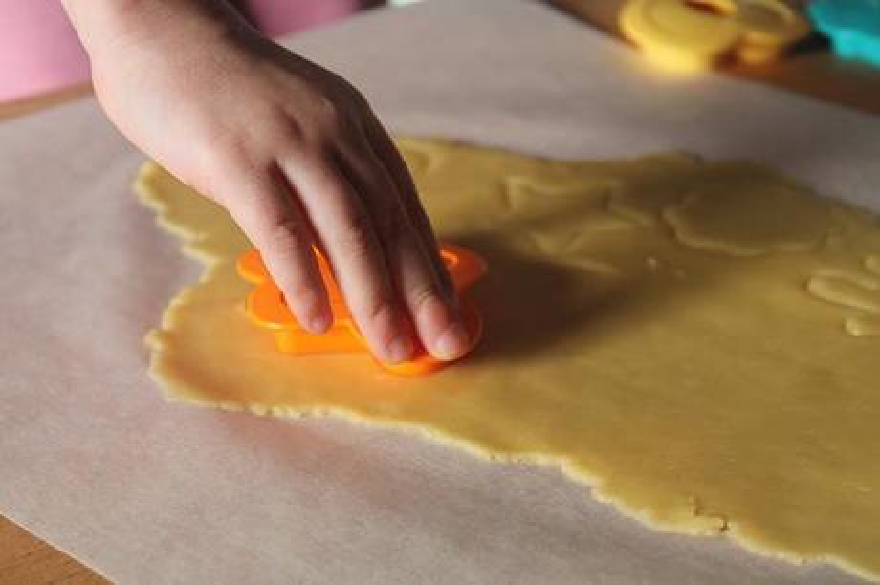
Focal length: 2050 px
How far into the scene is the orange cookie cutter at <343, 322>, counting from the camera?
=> ~600 mm.
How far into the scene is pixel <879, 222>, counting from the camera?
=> ~680 mm.
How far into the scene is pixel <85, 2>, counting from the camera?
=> ~621 mm.
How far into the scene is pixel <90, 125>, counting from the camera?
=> ~752 mm.
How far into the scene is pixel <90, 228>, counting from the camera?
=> ~681 mm.
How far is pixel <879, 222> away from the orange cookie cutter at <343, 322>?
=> ~194 mm.
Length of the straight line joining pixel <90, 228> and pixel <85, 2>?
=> ~90 mm.
